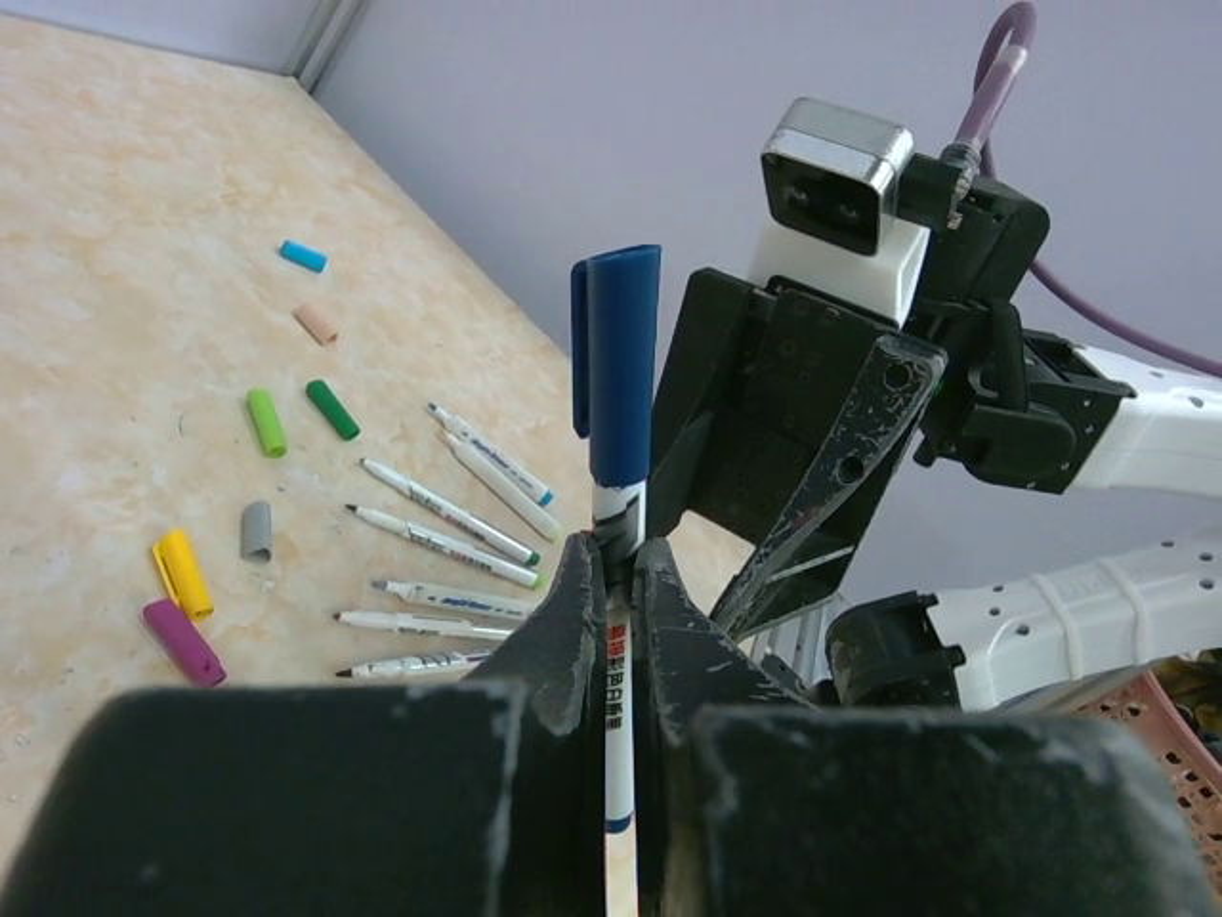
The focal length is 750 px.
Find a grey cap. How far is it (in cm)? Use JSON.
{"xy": [256, 516], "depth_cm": 36.5}
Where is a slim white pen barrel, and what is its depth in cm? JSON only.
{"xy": [384, 472], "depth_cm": 45.4}
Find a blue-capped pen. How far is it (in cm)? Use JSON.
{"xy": [613, 285], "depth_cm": 11.6}
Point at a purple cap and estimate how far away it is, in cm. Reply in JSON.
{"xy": [172, 625], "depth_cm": 30.1}
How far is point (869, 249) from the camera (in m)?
0.25
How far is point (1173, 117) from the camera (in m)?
0.59
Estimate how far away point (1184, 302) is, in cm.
62.6
